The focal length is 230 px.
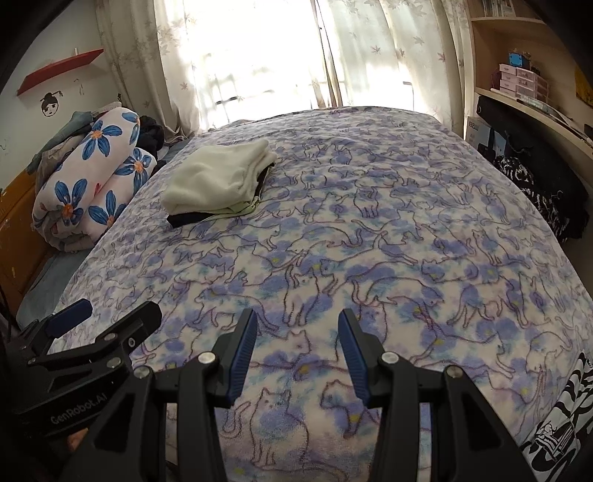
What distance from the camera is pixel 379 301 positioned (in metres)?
0.312

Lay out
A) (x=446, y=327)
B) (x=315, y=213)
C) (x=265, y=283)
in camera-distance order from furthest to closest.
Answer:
(x=315, y=213)
(x=265, y=283)
(x=446, y=327)

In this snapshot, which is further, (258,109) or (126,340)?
(258,109)

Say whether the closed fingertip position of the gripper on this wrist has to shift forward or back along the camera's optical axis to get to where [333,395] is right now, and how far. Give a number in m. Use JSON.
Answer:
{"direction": "forward", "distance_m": 0.092}

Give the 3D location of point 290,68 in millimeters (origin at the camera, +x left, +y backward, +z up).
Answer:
(41, -1019, 1118)

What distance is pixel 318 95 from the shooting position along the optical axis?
1145 millimetres

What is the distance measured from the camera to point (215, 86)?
112.5cm

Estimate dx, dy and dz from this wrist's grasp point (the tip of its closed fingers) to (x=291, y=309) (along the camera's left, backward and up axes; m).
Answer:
(0.011, -0.200, -0.043)

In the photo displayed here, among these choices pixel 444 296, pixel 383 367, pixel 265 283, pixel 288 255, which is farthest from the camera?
pixel 288 255

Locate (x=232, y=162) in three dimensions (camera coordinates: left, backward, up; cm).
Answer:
(18.2, -58.4, 25.9)

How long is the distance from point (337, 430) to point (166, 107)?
5.667 ft

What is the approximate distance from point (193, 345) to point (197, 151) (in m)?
0.612

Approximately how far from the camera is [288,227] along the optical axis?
471mm

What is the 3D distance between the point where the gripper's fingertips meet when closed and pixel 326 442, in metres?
0.167

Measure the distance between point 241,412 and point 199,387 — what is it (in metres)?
0.204

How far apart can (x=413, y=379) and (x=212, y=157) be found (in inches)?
28.16

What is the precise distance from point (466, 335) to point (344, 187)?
428 millimetres

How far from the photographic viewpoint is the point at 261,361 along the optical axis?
272mm

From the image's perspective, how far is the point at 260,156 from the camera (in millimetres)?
586

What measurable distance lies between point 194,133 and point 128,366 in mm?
1671

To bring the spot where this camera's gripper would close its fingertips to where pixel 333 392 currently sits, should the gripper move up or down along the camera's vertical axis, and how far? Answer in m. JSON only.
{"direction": "down", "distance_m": 0.120}

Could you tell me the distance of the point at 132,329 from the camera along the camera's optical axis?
0.095 metres

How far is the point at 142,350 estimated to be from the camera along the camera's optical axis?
29.5 cm

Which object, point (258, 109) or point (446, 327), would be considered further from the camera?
point (258, 109)

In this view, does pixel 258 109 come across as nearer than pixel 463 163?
No

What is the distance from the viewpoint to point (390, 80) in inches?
38.66

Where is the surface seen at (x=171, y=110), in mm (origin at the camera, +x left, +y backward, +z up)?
(840, -1110, 965)
